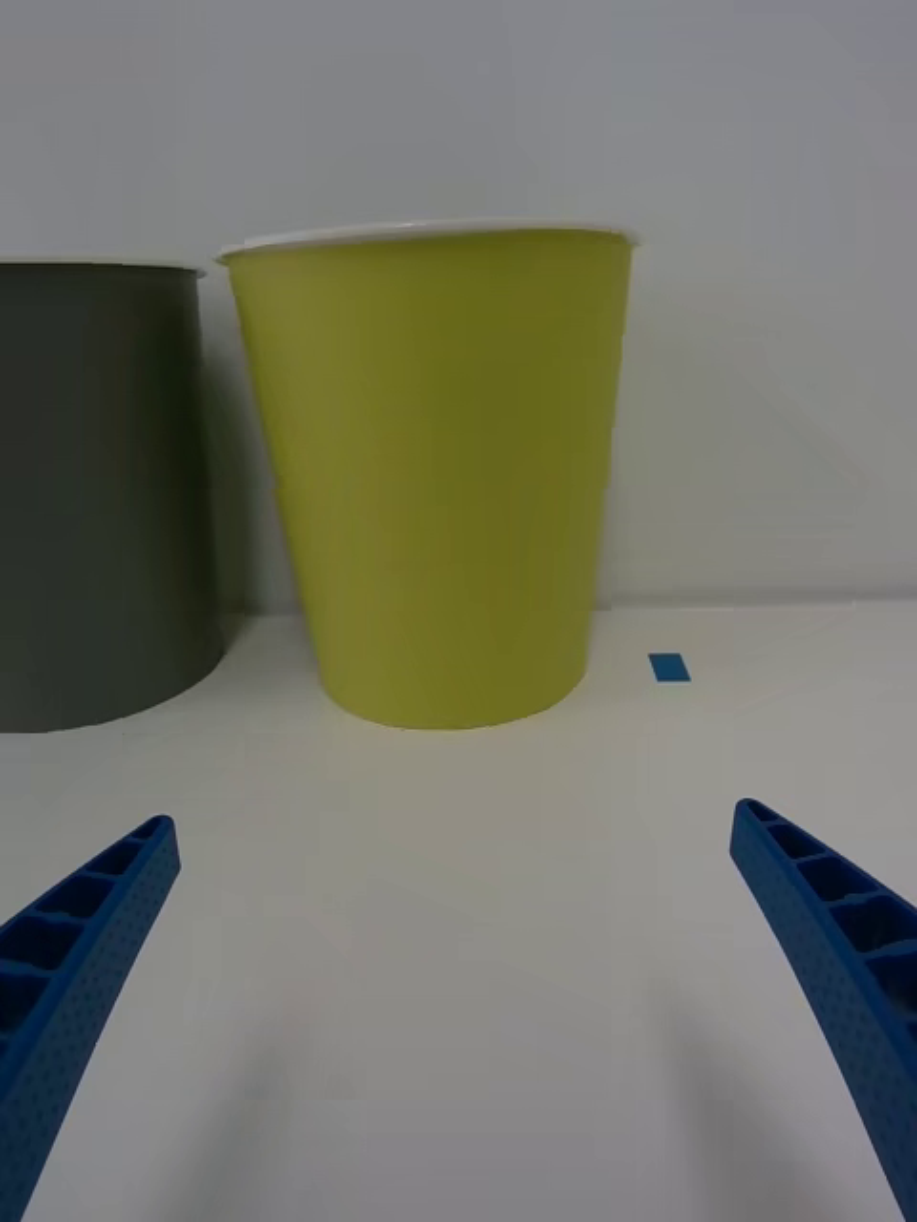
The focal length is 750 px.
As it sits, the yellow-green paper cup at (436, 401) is 22.7 centimetres tall.
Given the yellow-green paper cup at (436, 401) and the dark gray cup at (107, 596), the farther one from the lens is the dark gray cup.
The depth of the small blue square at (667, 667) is 44.4 centimetres.
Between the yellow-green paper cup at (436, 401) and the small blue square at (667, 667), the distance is 22.1 centimetres.
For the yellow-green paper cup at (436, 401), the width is 16.6 centimetres.
